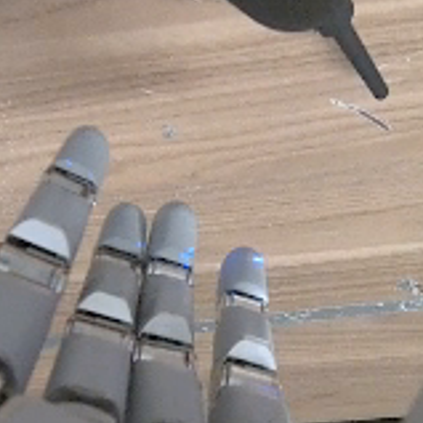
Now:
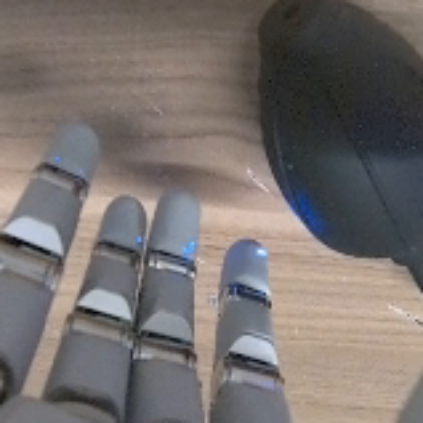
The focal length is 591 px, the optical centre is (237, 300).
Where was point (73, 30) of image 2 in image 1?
out of view
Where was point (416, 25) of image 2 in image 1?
out of view
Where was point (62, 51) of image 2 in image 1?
out of view
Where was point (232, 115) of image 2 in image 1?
out of view
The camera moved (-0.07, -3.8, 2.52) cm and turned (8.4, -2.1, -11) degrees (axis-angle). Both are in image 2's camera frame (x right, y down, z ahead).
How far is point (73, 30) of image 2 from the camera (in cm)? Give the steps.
In image 1: out of view, so can't triangulate
Estimated depth ≈ 18.9 cm
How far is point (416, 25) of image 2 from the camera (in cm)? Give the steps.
In image 1: out of view, so can't triangulate
Estimated depth ≈ 17.2 cm
